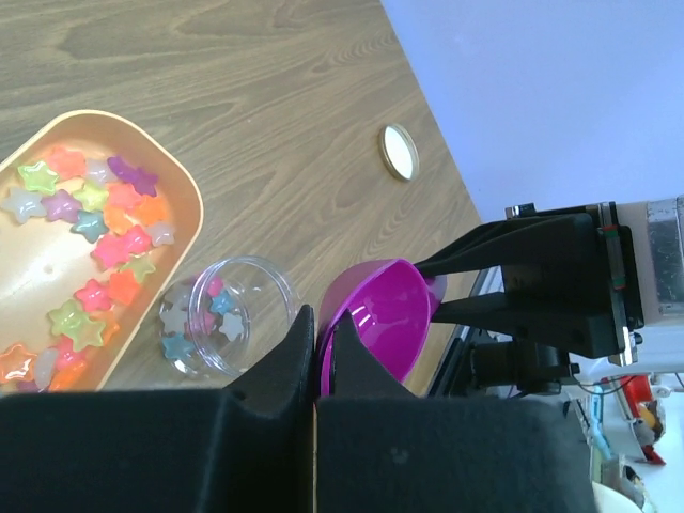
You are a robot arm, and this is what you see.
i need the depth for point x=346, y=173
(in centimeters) 50.1
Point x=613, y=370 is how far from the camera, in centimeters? 48.2
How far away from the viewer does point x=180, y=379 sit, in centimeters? 29.4
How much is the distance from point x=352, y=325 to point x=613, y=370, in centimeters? 48.9
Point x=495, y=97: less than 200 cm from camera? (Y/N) Y
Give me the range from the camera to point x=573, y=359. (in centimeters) 50.8
